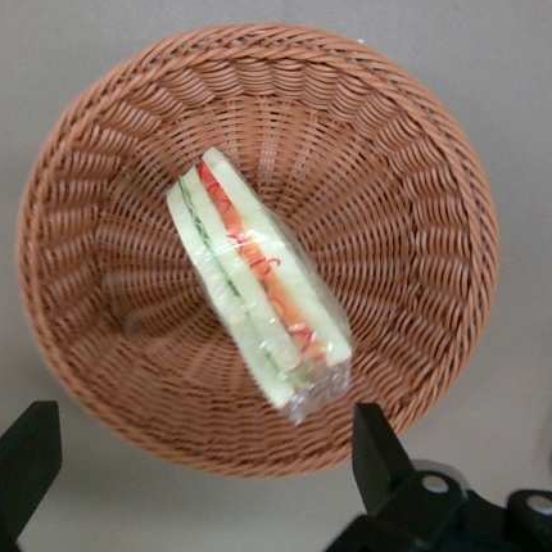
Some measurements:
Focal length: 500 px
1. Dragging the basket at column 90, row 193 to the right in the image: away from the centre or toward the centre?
toward the centre
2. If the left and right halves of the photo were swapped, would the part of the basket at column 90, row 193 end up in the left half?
no
